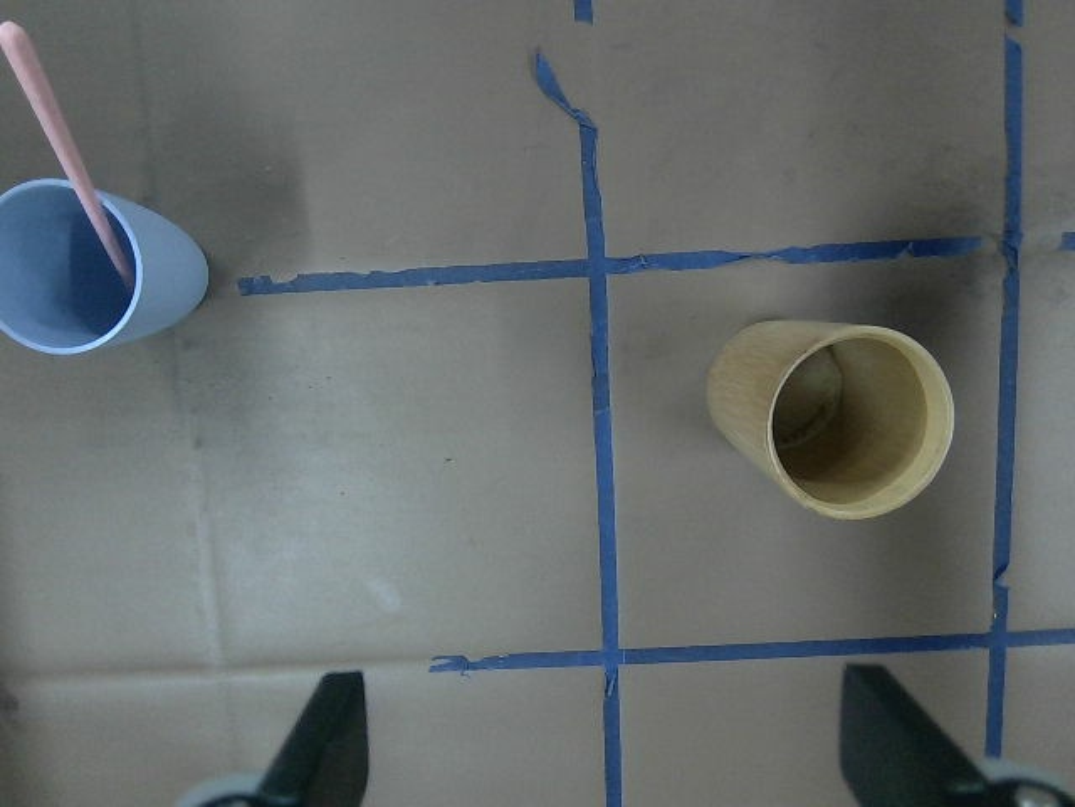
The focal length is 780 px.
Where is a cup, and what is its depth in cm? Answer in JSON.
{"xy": [842, 411], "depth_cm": 43.7}
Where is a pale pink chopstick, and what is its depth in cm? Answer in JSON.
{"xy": [17, 42], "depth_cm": 25.1}
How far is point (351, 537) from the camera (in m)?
0.47
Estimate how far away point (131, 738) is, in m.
0.49
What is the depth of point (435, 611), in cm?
47.9
